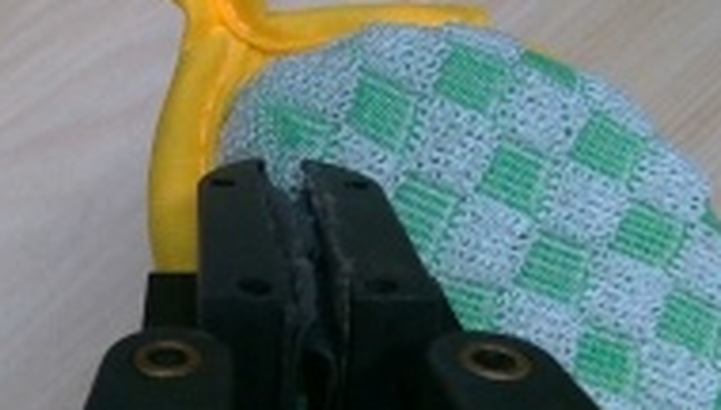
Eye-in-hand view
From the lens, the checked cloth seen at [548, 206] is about 14.5 cm away.
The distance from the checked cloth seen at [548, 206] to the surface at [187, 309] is 7.6 cm.
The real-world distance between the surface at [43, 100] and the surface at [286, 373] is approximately 15.8 cm.
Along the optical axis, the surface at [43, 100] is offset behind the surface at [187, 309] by 12.4 cm.
